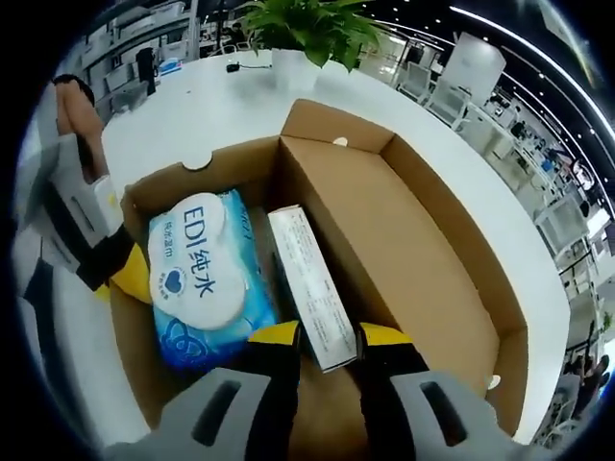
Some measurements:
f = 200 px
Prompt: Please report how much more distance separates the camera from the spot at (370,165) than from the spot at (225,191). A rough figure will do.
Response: 0.03 m.

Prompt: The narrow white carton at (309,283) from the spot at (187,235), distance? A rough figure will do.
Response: 0.10 m.

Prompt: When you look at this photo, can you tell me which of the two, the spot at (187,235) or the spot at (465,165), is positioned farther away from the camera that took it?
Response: The spot at (465,165).

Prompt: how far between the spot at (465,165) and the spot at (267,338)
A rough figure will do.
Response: 0.60 m.

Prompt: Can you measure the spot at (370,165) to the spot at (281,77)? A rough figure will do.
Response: 0.44 m.

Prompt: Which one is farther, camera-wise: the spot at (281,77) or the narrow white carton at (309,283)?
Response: The spot at (281,77).

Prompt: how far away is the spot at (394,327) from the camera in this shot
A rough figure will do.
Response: 0.10 m.

